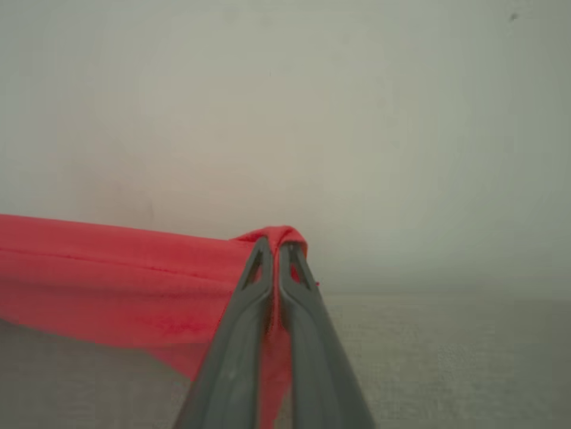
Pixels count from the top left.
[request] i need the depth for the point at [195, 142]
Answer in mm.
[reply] 334mm
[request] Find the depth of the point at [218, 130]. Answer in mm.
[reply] 325mm
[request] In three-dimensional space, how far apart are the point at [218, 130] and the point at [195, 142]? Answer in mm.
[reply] 31mm
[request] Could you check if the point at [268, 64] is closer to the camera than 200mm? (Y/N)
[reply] N
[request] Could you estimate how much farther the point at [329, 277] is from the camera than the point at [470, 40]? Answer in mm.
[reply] 129mm
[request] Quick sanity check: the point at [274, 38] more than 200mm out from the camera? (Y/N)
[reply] Y
